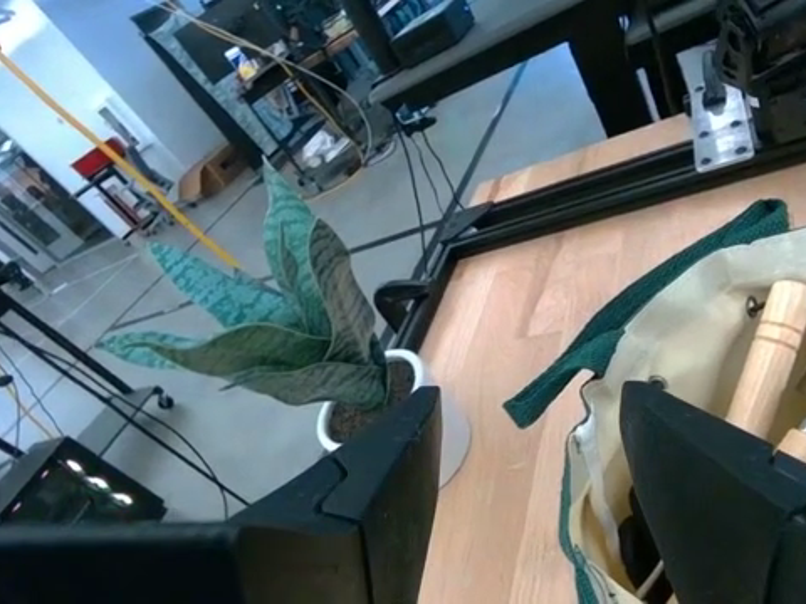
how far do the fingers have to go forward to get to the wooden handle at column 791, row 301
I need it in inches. About 4.3 in
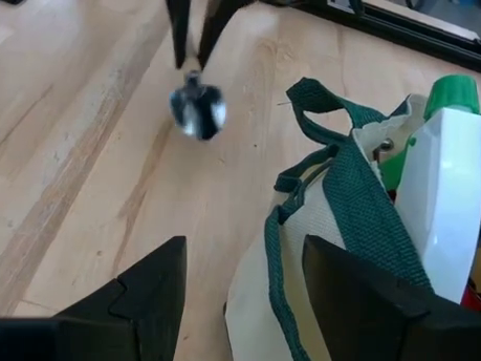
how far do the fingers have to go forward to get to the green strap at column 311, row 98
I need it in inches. About 3.3 in
